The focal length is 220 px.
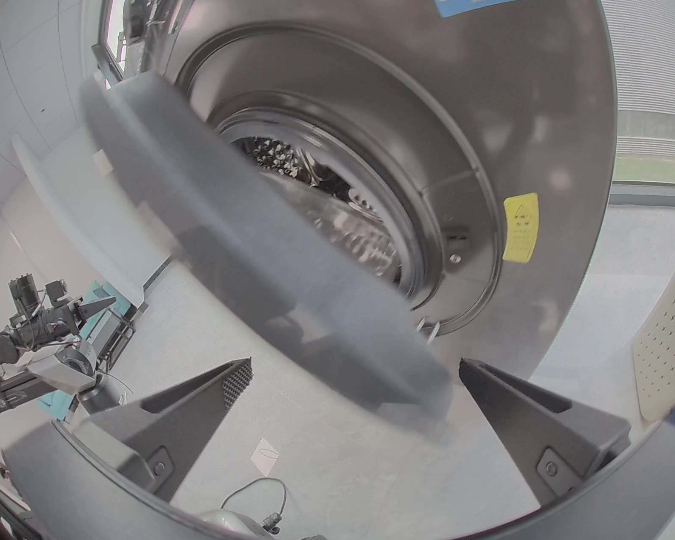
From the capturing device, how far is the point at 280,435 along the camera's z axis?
1.875 feet

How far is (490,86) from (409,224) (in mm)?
108

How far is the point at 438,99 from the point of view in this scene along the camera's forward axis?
0.259 ft

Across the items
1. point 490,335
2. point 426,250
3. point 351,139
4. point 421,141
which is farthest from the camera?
point 490,335

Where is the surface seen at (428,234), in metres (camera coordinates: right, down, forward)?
(0.068, -0.026, 0.156)

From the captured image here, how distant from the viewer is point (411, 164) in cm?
11.9

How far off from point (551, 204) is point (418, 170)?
3.11 inches

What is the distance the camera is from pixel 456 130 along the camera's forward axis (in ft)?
0.284

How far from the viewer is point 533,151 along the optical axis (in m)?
0.071

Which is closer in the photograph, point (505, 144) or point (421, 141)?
point (505, 144)

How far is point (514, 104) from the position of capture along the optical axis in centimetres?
6.2

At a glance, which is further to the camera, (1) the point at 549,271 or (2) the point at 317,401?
(2) the point at 317,401

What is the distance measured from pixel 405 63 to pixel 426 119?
30 mm

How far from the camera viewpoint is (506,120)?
0.226 ft

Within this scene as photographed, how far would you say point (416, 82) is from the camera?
78mm

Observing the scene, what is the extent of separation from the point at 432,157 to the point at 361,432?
606 millimetres

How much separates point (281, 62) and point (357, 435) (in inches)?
26.37

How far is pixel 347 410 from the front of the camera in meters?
0.545

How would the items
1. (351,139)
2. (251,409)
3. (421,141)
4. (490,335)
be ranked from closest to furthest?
(421,141) → (351,139) → (490,335) → (251,409)

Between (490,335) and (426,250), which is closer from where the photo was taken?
(426,250)

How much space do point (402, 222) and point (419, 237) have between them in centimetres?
1.9

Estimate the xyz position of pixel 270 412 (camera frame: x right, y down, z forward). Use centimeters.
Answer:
(-22.1, 46.7, 64.5)

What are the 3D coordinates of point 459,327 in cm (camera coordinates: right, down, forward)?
(13.7, 6.8, 22.9)
